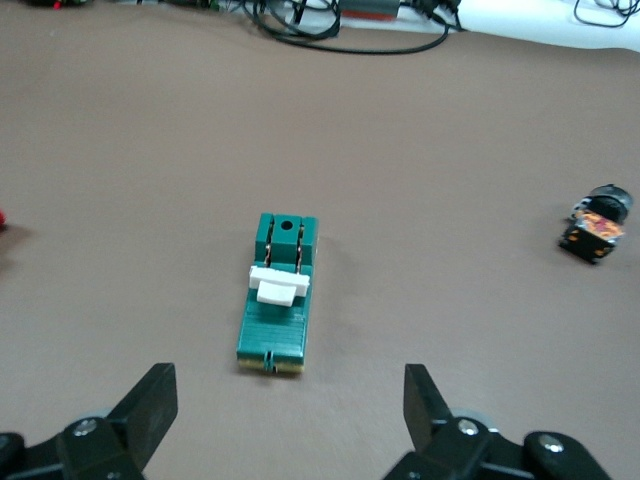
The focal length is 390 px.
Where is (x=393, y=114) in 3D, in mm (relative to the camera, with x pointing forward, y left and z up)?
(447, -81, 150)

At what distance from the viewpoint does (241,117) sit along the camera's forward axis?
0.43 meters

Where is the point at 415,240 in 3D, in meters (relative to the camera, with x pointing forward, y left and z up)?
(0.334, -0.080, 0.003)

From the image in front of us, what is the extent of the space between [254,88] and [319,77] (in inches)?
3.33

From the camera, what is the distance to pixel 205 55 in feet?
1.68

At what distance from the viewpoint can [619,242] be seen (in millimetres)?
340

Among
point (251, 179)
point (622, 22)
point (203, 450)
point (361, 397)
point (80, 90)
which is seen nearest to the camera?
point (203, 450)

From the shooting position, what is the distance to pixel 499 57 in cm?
54.1

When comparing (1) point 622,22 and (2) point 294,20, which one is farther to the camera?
(1) point 622,22

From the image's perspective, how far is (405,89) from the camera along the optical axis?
18.88 inches

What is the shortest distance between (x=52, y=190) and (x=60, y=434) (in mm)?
323

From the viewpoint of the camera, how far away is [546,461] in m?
0.09

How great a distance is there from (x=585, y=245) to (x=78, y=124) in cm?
50.6

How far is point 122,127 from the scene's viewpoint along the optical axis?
0.41 metres

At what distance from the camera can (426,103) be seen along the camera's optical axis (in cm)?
46.3

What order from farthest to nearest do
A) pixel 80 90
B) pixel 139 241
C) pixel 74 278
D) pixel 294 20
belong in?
pixel 294 20 → pixel 80 90 → pixel 139 241 → pixel 74 278

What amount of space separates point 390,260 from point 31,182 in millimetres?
338

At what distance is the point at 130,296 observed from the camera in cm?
29.1

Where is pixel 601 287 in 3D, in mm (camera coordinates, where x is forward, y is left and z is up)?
(311, -225, -35)

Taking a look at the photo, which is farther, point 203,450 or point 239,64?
point 239,64

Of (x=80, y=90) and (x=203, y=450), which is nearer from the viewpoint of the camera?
(x=203, y=450)

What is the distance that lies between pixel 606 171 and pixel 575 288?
0.17 meters

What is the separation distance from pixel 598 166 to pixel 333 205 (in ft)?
0.94
